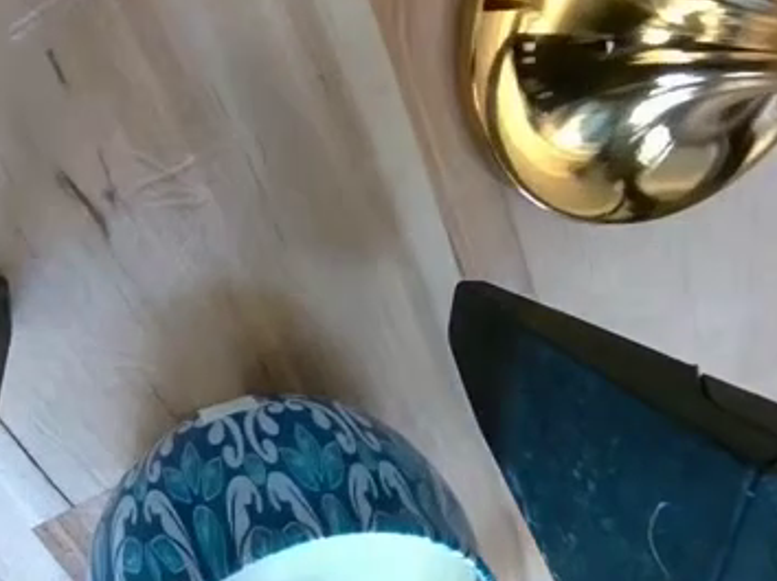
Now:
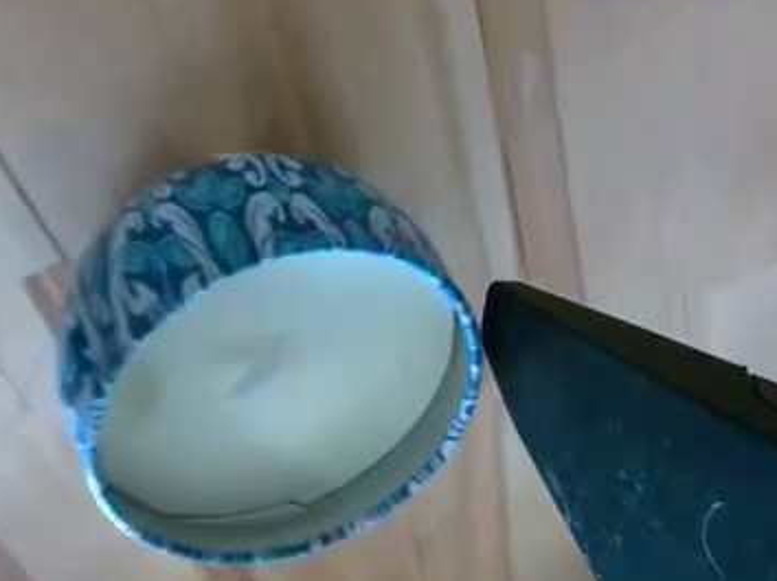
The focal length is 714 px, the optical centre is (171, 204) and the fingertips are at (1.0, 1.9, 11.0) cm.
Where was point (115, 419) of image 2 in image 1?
out of view
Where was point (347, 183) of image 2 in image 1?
[326, 441]
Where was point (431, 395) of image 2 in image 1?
out of view
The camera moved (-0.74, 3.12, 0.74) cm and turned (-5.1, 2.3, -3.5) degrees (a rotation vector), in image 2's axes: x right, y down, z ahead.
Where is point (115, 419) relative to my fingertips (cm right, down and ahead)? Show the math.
Same point in image 1: out of view, so can't triangulate
Depth by eye ≈ 9.7 cm
Right of the camera = (x - centre x) * depth / focal length = (115 - 171) * 9.7 / 714 = -0.8 cm
Down from the camera = (y - centre y) * depth / focal length = (419 - 204) * 9.7 / 714 = 2.9 cm
Offset = (right, down, depth) - fingertips = (-0.8, 2.9, 9.7) - (1.0, 1.9, 11.0) = (-1.8, 1.0, -1.3) cm
If I closed now, would that point be between the fingertips? yes
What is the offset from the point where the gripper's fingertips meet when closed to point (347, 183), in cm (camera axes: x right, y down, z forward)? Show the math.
Same point in image 1: (326, 441)
Lens distortion: small
Corrected for the turn = (326, 441) rotated by (5.1, -2.3, 3.5) degrees = (280, 379)
Shift in y = 379 - 183 = 196 px
Pixels from centre = 379 - 204 = 175 px
Depth = (focal length * move down - pixels from centre * move ahead) / shift = (714 * 3.12 - 175 * 0.74) / 196 = (2227.68 - 129.5) / 196 = 2098.18 / 196 = 10.7 cm
Right of the camera = (x - centre x) * depth / focal length = (347 - 171) * 10.7 / 714 = 2.6 cm
Down from the camera = (y - centre y) * depth / focal length = (183 - 204) * 10.7 / 714 = -0.3 cm
Offset = (right, down, depth) - fingertips = (2.6, -0.3, 10.7) - (1.0, 1.9, 11.0) = (1.6, -2.2, -0.3) cm
If I closed now, would that point be between the fingertips? no
